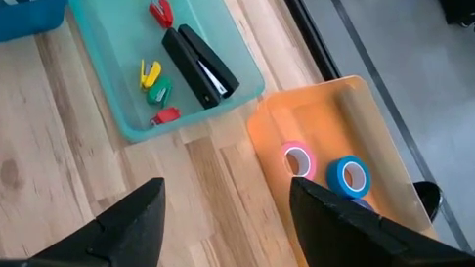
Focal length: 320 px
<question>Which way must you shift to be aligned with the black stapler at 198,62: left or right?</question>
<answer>Left.</answer>
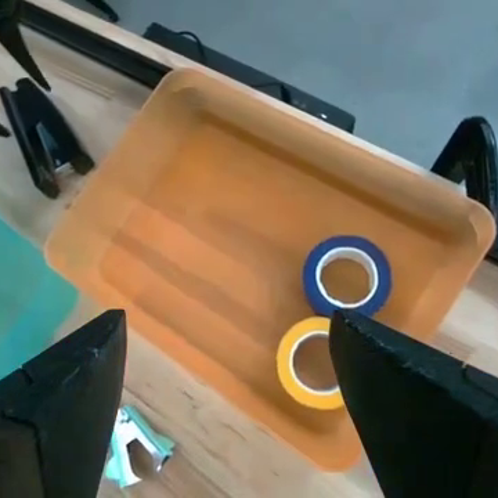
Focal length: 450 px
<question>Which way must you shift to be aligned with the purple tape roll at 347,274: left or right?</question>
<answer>Right.</answer>
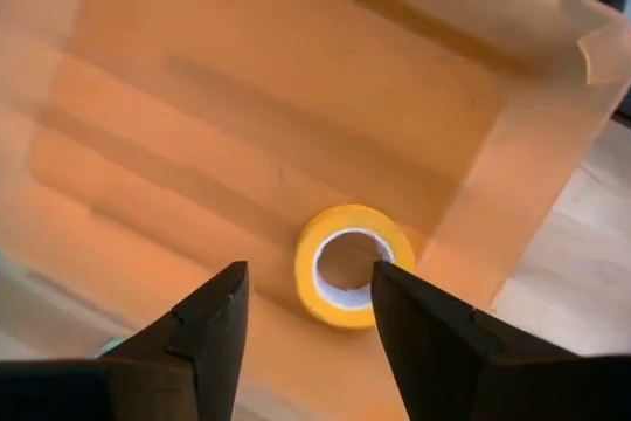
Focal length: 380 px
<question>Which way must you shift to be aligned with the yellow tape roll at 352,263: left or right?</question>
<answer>Right.</answer>
